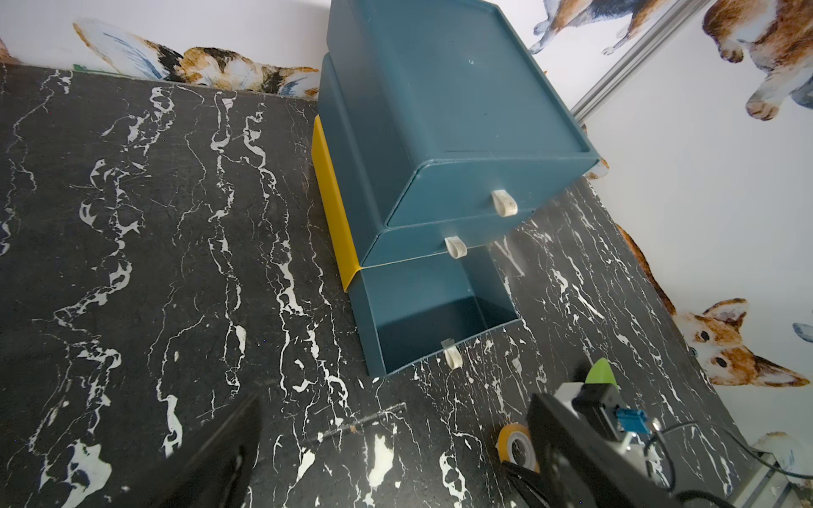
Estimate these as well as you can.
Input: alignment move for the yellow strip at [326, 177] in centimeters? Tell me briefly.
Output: 8.7 centimeters to the left and 0.4 centimeters up.
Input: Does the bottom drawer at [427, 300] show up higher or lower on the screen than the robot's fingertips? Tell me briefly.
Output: The bottom drawer at [427, 300] is higher in the frame.
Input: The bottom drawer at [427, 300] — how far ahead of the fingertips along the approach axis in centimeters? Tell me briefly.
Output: 24.7 centimeters forward.
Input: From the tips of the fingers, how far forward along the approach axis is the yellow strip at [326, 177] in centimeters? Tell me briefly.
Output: Roughly 28.2 centimeters.
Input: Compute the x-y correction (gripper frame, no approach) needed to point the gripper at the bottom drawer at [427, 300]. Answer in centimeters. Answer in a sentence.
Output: Move the gripper 3.9 centimeters to the right and 14.2 centimeters down.
